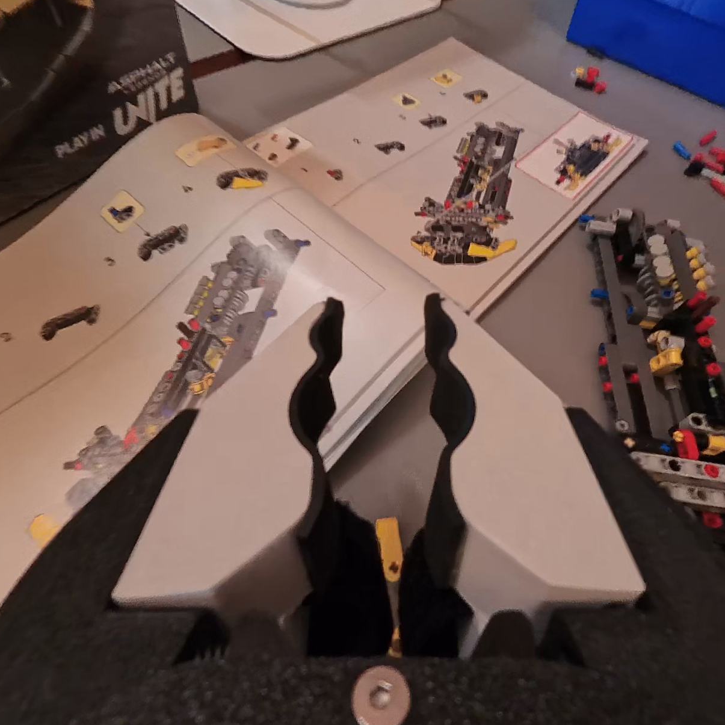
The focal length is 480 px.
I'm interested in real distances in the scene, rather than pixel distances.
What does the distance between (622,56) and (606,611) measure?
1.744ft

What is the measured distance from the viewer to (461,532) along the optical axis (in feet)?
0.232

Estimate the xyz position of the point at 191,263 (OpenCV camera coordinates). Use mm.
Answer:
(-81, -47, 237)

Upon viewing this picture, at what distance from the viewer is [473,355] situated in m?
0.110

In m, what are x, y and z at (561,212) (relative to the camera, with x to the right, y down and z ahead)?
(0.133, -0.100, 0.315)

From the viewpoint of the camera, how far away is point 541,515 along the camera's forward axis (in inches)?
2.85

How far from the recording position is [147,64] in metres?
0.285

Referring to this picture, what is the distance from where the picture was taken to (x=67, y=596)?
65mm

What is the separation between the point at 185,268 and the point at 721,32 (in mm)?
463

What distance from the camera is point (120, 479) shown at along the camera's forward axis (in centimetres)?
8.2

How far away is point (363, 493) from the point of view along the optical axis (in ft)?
0.685

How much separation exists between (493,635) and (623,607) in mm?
18

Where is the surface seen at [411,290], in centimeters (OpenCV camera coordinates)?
(2.4, -3.3, 22.5)

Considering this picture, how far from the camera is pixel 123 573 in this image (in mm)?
68

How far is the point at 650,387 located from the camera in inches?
9.34
